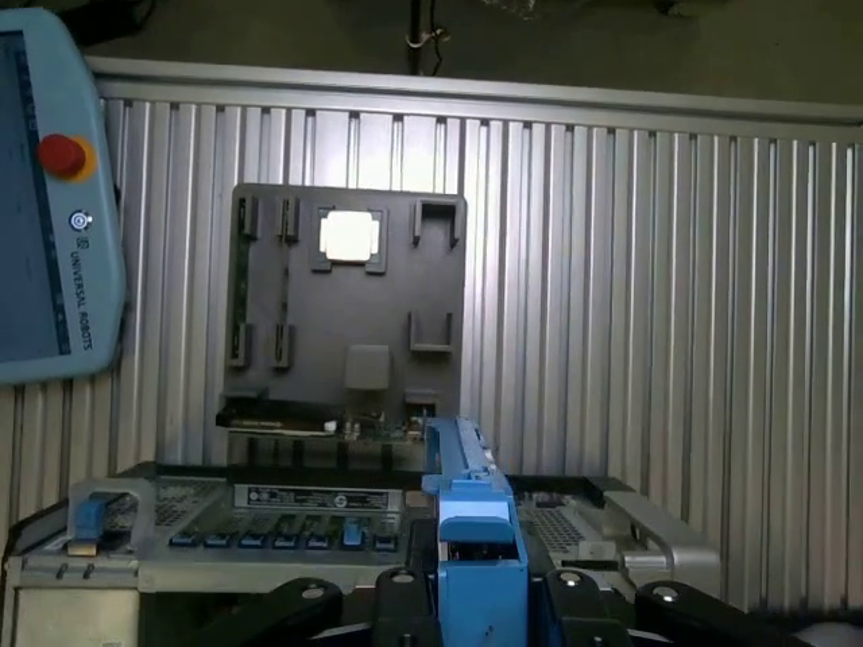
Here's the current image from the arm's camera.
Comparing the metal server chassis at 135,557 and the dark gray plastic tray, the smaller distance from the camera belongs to the metal server chassis.
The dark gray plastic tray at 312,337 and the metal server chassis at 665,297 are 324 mm apart.
